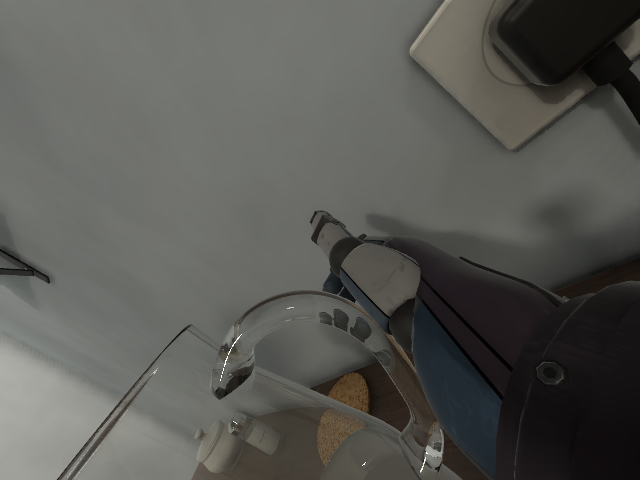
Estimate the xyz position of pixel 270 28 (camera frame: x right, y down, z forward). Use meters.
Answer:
(-0.030, -0.126, 0.146)

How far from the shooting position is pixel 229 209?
0.237 m

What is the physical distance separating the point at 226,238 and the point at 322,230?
0.571ft

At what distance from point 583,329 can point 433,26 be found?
0.483 feet

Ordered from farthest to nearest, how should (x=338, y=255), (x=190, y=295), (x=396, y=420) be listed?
(x=190, y=295)
(x=396, y=420)
(x=338, y=255)

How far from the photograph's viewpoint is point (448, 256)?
0.277ft

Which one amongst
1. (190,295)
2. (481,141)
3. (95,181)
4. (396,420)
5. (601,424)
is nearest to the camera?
(601,424)

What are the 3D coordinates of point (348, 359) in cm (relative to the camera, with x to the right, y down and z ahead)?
(3.9, 16.5, 33.9)

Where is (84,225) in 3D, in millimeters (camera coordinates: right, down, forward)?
(-307, -19, 319)

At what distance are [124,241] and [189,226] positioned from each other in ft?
0.401

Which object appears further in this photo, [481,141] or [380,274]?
[481,141]

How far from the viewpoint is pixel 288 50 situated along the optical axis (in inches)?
5.91

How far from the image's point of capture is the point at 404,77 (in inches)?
5.62

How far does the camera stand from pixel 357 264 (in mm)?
89

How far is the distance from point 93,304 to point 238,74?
0.536 meters

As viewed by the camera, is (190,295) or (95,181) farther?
(190,295)

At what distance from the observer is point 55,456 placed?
2.446 ft

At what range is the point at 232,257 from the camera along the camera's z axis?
278 mm

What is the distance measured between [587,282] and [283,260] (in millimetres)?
247

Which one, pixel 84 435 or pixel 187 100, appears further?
pixel 84 435

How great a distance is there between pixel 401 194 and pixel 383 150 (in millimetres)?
36

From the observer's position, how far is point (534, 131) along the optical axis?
0.134 m

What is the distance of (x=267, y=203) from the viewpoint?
0.725 feet
